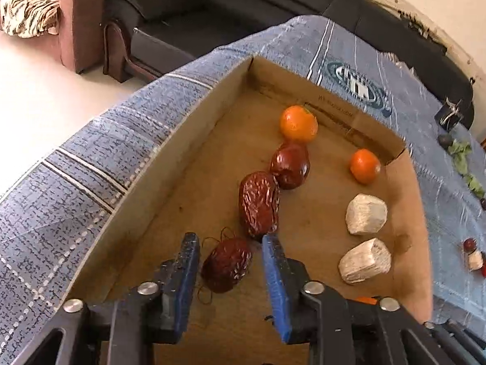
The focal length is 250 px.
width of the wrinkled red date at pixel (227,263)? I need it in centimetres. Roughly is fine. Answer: Approximately 2 centimetres.
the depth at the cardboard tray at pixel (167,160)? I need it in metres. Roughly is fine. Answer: Approximately 0.14 metres.
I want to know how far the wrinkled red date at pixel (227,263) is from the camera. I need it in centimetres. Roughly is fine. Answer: Approximately 12 centimetres.
